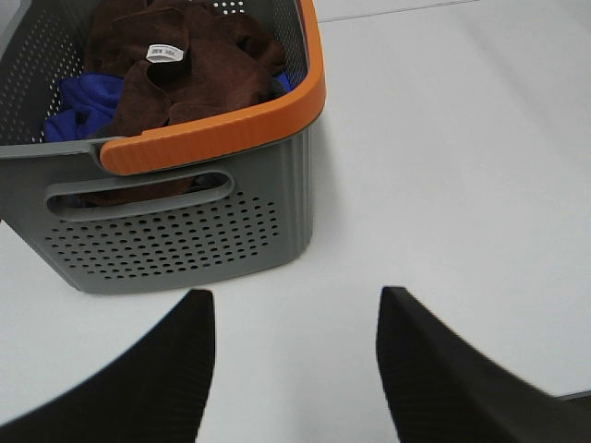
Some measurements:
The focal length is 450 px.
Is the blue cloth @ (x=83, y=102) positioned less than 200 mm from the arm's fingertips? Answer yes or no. no
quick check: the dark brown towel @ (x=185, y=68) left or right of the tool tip Should be left.
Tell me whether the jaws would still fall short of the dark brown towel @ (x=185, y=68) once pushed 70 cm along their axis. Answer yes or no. no
